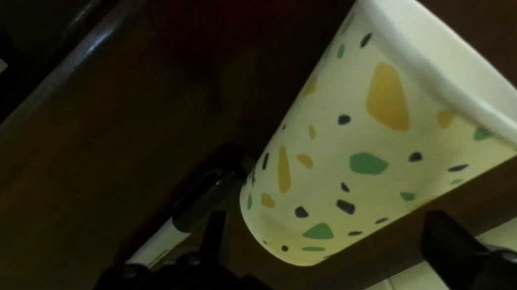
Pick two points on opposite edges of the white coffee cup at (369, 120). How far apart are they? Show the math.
Physical size ≈ 7.0 cm
Endpoints: (330, 43), (415, 210)
Size in the image = √((415 - 330)² + (210 - 43)²) = 187 px
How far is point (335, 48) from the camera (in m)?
0.13
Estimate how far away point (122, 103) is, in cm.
17.8
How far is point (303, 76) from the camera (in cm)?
18.0
